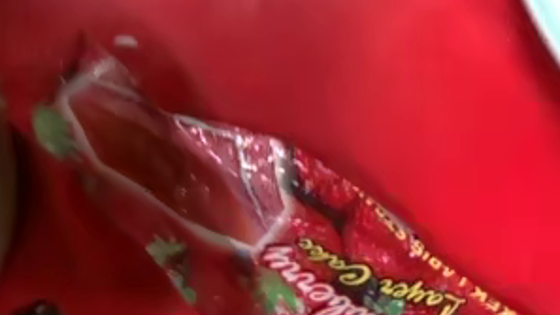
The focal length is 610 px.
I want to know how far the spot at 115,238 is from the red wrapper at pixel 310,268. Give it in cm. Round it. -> 5 centimetres
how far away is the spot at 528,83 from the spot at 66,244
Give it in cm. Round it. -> 12 centimetres
